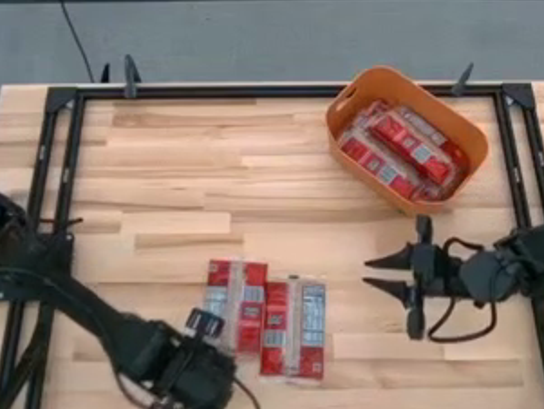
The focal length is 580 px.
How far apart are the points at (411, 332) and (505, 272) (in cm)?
15.7
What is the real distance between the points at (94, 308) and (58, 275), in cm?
5.8
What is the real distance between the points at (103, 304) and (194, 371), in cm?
15.5
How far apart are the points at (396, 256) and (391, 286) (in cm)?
4.9
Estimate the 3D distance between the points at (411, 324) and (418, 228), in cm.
14.5
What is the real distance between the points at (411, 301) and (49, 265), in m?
0.50
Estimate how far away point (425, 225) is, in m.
0.87
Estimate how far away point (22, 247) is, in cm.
64.3
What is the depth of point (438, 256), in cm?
80.0
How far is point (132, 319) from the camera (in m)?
0.70
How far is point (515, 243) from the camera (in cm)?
81.1
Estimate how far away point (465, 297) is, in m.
0.83
